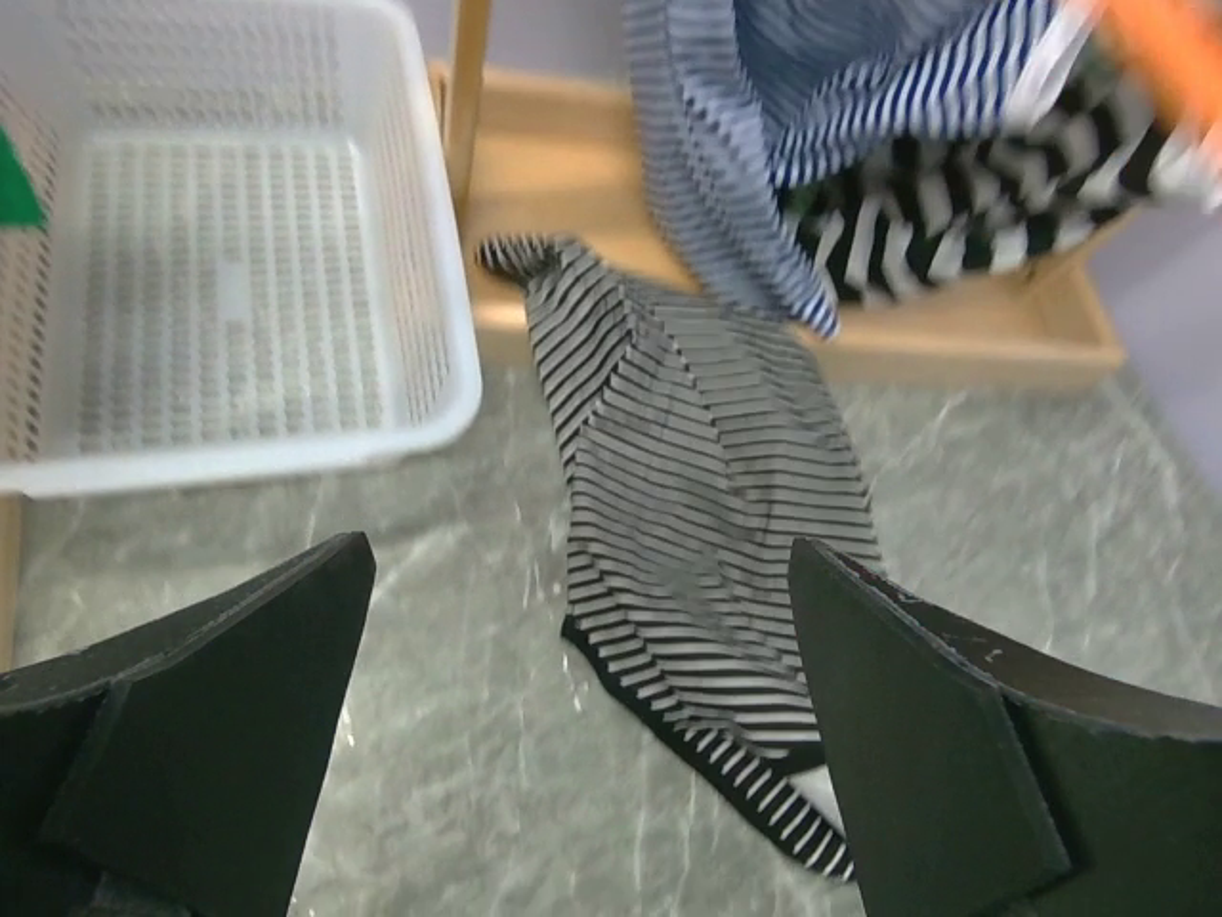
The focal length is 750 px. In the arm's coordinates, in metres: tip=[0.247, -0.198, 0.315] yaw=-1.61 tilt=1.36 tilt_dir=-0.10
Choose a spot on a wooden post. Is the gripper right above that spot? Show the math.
Wooden post: at (464, 86)
Going straight down, the gripper lands at: (445, 737)
Error right in the picture ≈ -0.041 m (measured in the arm's xy plane; from this camera angle, the point appears right of the landing spot)
Error up in the picture ≈ 0.332 m
Picture right, in the arm's axes = (cos(yaw), sin(yaw)) = (cos(-1.61), sin(-1.61)) = (-0.039, -0.999)
Picture up, in the arm's axes = (-sin(yaw), cos(yaw)) = (0.999, -0.039)
Move = error right * picture right + error up * picture up = -0.041 * (-0.039, -0.999) + 0.332 * (0.999, -0.039) = (0.333, 0.028) m
New position = tip + move = (0.247, -0.198) + (0.333, 0.028) = (0.580, -0.170) m
Length of the move = sqrt(0.333^2 + 0.028^2) = 0.334 m
Lined up (within 0.02 m)? 0.334 >= 0.02, so no
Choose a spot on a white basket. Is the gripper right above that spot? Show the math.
White basket: at (239, 304)
Going straight down, the gripper lands at: (445, 737)
Error right in the picture ≈ -0.163 m
Error up in the picture ≈ 0.258 m
Picture right, in the arm's axes = (cos(yaw), sin(yaw)) = (cos(-1.61), sin(-1.61)) = (-0.039, -0.999)
Picture up, in the arm's axes = (-sin(yaw), cos(yaw)) = (0.999, -0.039)
Move = error right * picture right + error up * picture up = -0.163 * (-0.039, -0.999) + 0.258 * (0.999, -0.039) = (0.264, 0.153) m
New position = tip + move = (0.247, -0.198) + (0.264, 0.153) = (0.511, -0.045) m
Length of the move = sqrt(0.264^2 + 0.153^2) = 0.305 m
Lined up (within 0.02 m)? 0.305 >= 0.02, so no
